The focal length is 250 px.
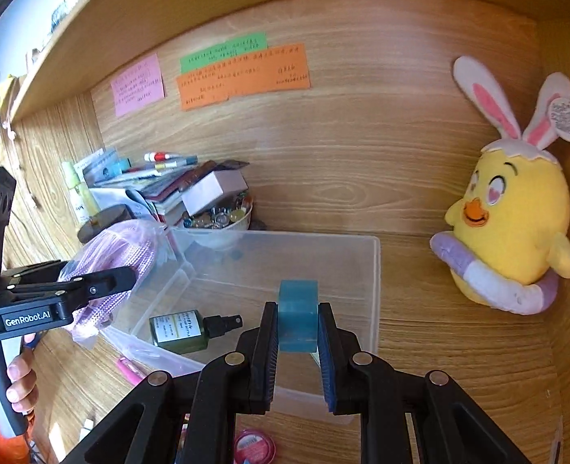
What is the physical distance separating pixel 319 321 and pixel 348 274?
0.171 metres

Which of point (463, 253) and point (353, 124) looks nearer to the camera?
point (463, 253)

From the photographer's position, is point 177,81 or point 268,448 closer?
point 268,448

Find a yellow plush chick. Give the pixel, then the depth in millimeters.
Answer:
(510,232), 150 millimeters

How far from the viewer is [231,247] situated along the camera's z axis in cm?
29.5

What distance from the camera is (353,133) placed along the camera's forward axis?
0.299 metres

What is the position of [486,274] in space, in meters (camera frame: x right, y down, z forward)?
(0.171, 0.032, 0.160)

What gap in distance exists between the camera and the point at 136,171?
0.354 m

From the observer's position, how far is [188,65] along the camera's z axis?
0.989ft

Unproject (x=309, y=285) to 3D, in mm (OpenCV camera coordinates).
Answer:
(12, 26, 121)

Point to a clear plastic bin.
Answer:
[375, 289]

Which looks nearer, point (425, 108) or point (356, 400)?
point (356, 400)

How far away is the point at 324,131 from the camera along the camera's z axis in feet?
1.015

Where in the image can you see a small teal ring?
[298,315]

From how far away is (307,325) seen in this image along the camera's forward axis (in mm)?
108

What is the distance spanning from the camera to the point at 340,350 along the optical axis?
78 millimetres

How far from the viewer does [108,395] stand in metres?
0.184

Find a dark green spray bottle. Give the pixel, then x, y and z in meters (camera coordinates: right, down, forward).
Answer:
(186, 331), at (-0.090, 0.088, 0.202)

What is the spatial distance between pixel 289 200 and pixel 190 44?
298 millimetres

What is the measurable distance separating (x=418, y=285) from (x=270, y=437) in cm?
23.0

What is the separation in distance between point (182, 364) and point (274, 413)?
0.091 metres
